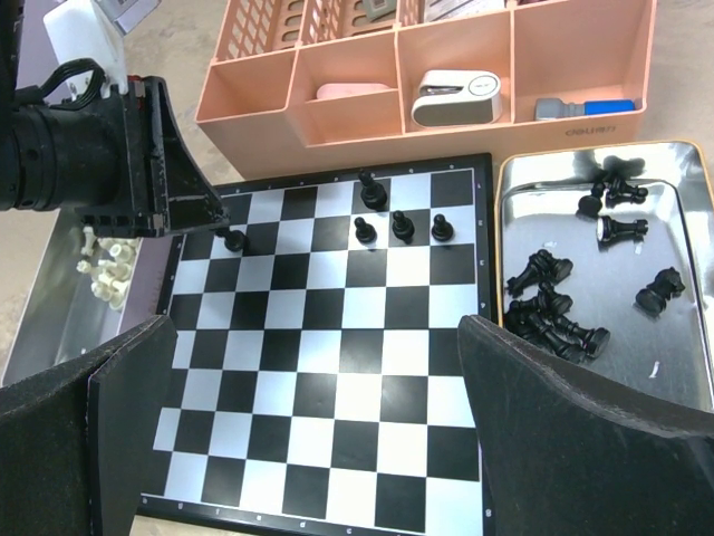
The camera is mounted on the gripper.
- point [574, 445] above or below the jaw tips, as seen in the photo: below
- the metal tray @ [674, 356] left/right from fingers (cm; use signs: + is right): +21.6
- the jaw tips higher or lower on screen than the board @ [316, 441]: higher
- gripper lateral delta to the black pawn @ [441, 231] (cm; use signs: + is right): +9.0
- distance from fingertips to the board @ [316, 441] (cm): 20.5
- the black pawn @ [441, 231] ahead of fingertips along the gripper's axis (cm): 16.4
